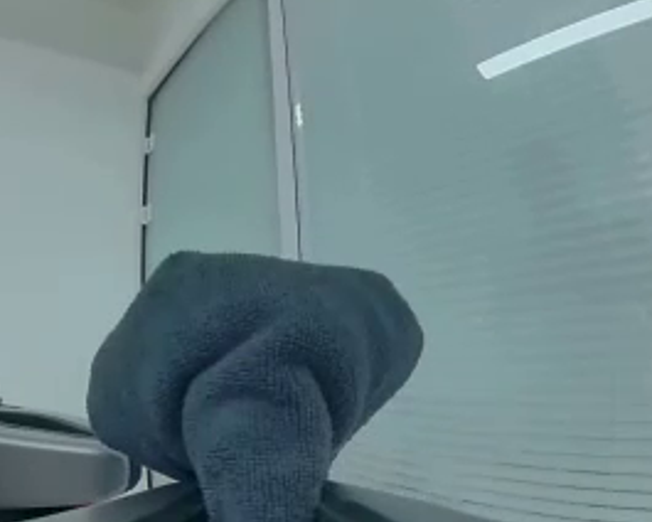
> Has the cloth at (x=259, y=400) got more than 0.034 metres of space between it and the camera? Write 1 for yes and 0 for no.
1
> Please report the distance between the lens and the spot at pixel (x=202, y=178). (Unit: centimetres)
Its depth is about 109.4 centimetres.
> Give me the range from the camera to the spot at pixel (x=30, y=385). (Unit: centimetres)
Depth: 100.0 centimetres.
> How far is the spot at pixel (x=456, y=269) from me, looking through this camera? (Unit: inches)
Estimated at 22.2 inches.
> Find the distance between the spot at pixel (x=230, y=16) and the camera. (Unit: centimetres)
Depth: 108.8 centimetres.
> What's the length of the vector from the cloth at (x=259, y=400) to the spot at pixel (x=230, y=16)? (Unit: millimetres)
~1344 millimetres
